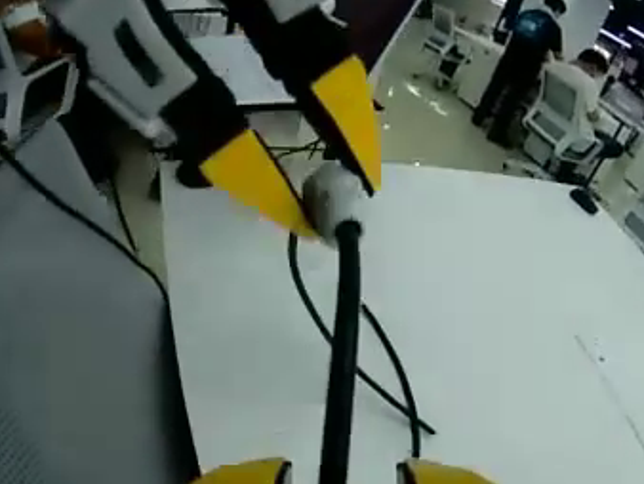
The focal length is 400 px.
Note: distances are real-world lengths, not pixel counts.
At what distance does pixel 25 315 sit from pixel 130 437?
0.137 meters

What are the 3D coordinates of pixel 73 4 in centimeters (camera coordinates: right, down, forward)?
(-8.0, -7.8, 9.4)

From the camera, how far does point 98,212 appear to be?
30.4 centimetres

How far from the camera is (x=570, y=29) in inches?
175.30

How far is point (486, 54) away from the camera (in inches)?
143.21

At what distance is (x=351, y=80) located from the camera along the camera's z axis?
0.127 m

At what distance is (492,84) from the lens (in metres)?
3.356

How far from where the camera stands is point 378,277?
0.525 metres

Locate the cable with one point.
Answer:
[340, 342]

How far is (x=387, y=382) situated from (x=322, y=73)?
353 millimetres

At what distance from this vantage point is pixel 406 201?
2.259 feet

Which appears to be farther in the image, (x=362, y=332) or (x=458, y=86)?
(x=458, y=86)

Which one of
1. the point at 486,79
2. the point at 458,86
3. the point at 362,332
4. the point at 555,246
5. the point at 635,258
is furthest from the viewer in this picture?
the point at 458,86

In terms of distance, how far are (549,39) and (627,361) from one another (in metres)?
3.252

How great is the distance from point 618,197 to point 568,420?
4127 millimetres

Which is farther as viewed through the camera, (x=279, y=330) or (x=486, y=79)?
(x=486, y=79)

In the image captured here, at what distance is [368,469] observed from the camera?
0.324 m

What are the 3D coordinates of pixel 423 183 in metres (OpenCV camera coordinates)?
(0.195, -0.115, 0.756)

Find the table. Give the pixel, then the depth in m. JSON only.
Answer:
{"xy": [540, 342], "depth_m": 0.504}
